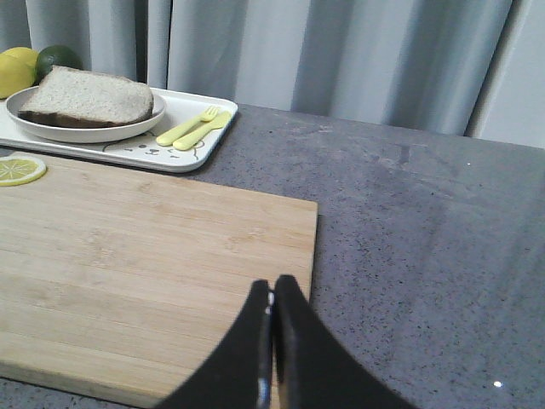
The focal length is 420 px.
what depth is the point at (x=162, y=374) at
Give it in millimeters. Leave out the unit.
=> 241
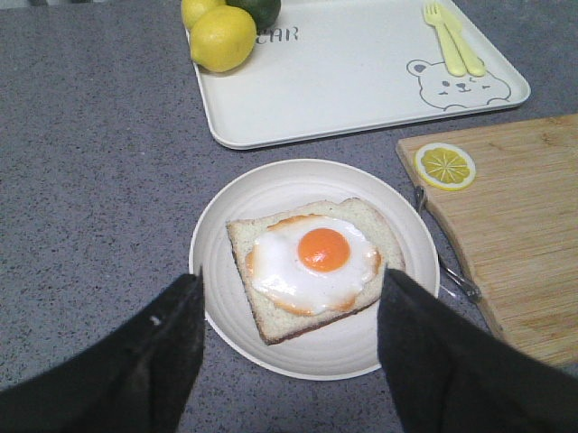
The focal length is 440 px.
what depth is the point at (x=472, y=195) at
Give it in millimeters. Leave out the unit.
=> 417
